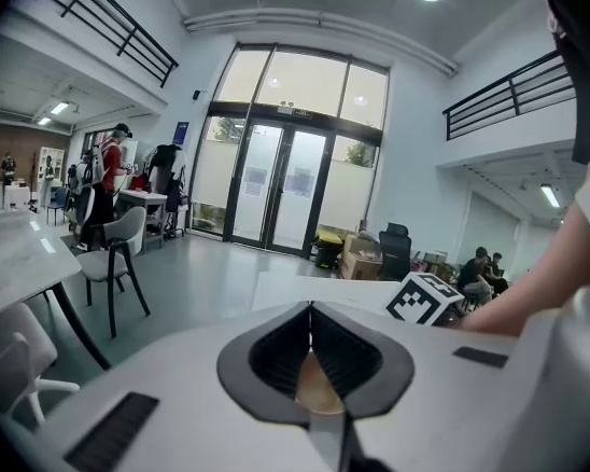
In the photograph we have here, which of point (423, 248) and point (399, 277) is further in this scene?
point (423, 248)

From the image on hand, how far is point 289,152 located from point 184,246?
2428 mm

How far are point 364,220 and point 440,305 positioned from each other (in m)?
3.021

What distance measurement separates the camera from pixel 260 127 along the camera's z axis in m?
2.670

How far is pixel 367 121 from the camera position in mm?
2507

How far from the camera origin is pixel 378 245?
2366 mm

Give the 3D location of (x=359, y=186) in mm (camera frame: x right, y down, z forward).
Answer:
(1201, -918, 2816)

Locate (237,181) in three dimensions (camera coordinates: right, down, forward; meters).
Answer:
(-1.092, -1.005, 2.876)

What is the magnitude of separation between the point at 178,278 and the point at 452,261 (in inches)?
194.02

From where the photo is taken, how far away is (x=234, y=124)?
2.683 meters

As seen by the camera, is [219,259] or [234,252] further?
[234,252]

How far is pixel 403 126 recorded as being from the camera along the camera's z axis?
7.350ft

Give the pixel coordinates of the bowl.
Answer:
[318, 385]

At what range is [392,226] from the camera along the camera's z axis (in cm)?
197.8

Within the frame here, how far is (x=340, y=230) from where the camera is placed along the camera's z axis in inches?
118.38

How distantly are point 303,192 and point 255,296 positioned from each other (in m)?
2.609

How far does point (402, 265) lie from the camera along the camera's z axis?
70.36 inches

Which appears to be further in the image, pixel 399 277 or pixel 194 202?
pixel 194 202
